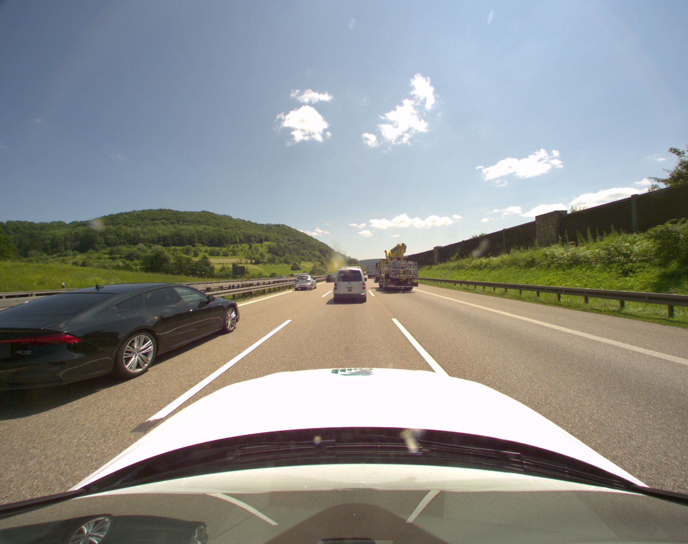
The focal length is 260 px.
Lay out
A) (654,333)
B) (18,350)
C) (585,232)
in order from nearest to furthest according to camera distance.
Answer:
(18,350)
(654,333)
(585,232)

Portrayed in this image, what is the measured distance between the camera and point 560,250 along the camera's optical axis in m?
16.8

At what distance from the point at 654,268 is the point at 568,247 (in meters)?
5.99

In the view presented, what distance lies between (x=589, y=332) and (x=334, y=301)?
9.63 m

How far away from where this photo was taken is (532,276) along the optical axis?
17970mm

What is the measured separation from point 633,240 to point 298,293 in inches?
796

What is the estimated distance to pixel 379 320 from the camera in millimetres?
8253

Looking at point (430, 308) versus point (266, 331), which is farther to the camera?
point (430, 308)

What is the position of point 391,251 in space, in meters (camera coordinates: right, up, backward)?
(4.40, 1.92, -26.38)

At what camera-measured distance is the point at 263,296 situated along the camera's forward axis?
17910mm

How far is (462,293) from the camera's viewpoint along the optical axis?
55.9 ft

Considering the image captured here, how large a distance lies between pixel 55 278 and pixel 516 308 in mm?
40207

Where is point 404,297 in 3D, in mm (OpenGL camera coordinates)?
(3270, -1604, -15214)

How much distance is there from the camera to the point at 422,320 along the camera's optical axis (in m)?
8.06

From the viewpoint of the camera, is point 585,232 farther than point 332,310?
Yes

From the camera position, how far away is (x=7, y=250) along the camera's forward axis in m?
45.4

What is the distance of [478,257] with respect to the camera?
28767 millimetres

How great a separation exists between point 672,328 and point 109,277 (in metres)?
45.5

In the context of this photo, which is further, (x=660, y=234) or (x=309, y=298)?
(x=309, y=298)

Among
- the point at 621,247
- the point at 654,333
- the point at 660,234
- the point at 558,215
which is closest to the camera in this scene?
the point at 654,333

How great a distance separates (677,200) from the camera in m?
13.0

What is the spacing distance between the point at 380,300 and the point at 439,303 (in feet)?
10.5

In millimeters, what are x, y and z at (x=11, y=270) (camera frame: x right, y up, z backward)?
(-32210, -26, -24547)
